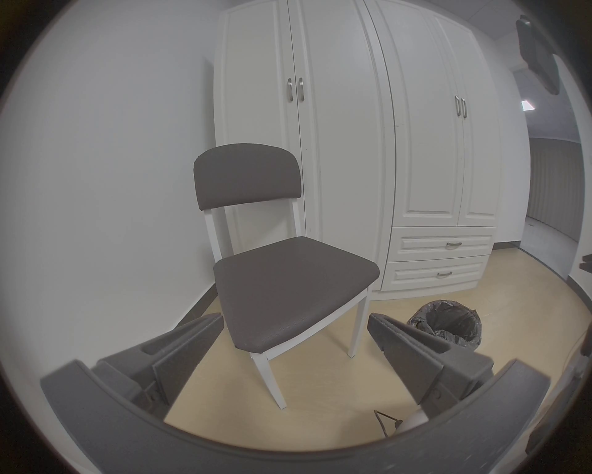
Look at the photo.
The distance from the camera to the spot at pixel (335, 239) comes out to 73 cm.
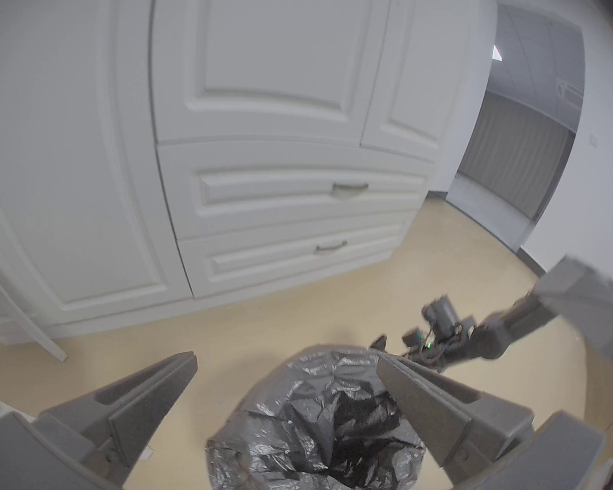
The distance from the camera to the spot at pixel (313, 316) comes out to 58 cm.
